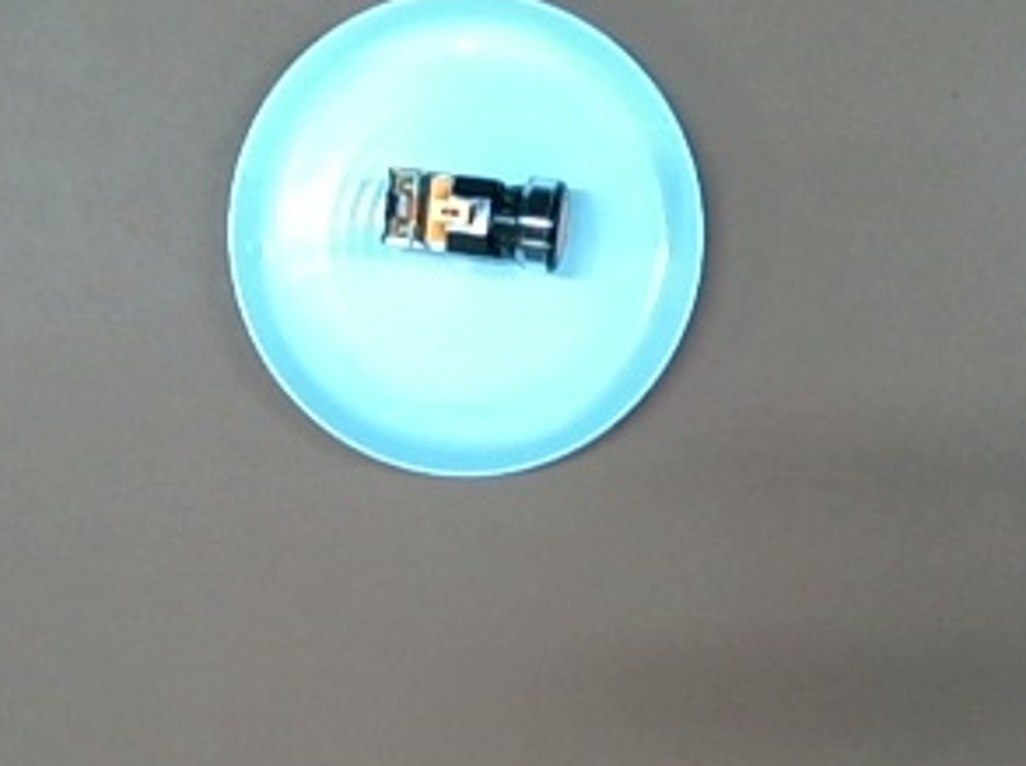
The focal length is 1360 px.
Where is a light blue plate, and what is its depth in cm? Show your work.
Position in the image: (449, 365)
Edges: (229, 232), (702, 232)
Apparent size = 702 - 229 = 473 px
True size ~ 18.5 cm
Depth = focal length * true size / apparent size = 1360 * 18.5 / 473 = 53.2 cm
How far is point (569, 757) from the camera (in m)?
0.589
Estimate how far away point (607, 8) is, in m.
0.531
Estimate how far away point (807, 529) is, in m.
0.569
